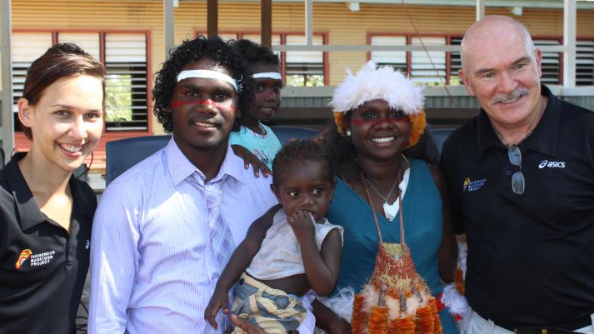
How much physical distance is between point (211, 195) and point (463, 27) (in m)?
11.7

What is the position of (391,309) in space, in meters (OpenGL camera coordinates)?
(0.43, -0.65, -3.01)

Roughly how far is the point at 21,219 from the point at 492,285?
200cm

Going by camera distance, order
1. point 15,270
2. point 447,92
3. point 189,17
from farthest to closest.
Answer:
point 189,17 → point 447,92 → point 15,270

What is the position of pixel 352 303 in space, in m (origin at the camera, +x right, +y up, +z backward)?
(0.26, -0.64, -3.09)

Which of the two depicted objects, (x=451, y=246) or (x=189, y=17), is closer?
(x=451, y=246)

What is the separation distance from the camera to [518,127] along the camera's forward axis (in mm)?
3010

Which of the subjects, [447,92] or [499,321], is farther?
[447,92]

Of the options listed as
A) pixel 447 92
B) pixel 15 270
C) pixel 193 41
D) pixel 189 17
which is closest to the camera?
pixel 15 270

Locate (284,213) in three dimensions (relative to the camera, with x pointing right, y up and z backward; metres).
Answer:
(-0.06, -0.21, -3.04)

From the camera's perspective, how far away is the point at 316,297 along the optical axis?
3188 mm

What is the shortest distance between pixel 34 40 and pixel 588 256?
38.4ft

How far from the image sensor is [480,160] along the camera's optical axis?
3067 millimetres

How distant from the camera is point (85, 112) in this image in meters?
2.69

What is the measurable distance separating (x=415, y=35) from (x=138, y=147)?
10.1 metres

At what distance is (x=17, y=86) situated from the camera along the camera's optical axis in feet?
40.8

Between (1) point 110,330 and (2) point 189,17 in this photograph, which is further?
(2) point 189,17

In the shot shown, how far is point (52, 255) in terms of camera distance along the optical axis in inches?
100

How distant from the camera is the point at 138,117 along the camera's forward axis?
510 inches

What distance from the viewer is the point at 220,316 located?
277 centimetres

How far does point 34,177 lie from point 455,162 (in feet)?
6.24

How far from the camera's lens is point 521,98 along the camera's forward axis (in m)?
2.92

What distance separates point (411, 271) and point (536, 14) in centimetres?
1209
